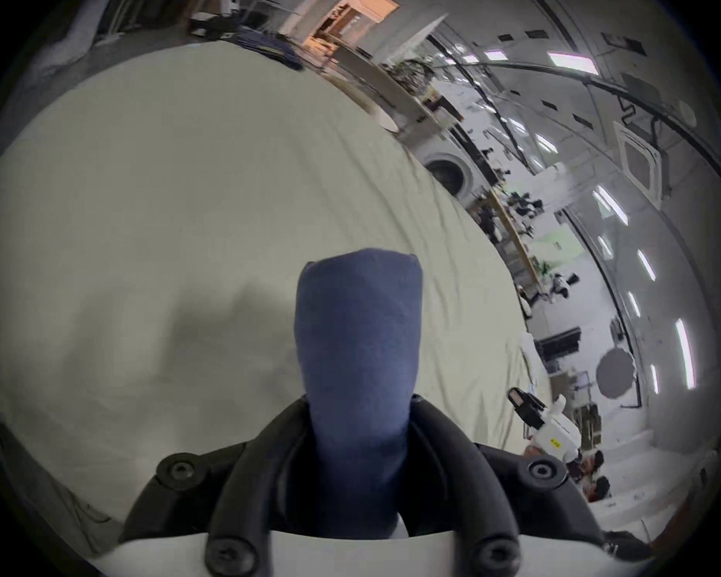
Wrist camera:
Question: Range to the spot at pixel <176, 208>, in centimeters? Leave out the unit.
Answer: 15.8

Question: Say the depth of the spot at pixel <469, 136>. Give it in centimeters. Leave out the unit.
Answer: 112.1

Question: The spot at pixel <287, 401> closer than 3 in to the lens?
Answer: No.

